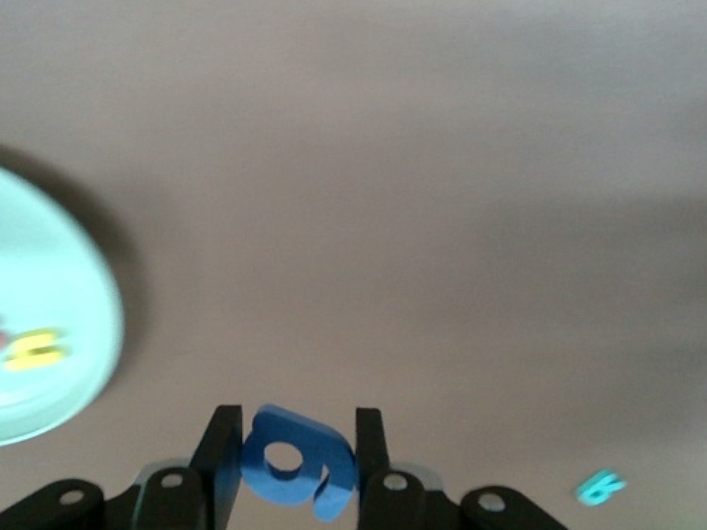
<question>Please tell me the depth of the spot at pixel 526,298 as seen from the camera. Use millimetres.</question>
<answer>approx. 396mm</answer>
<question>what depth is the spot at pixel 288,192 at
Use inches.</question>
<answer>approx. 13.0in</answer>
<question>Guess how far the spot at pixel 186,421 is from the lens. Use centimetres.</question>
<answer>approx. 39.5cm</answer>
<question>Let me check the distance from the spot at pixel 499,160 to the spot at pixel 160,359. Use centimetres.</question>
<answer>approx. 25.7cm</answer>
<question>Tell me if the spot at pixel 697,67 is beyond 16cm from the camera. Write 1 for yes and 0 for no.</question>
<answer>1</answer>
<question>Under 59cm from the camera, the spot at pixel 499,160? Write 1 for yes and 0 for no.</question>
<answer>1</answer>
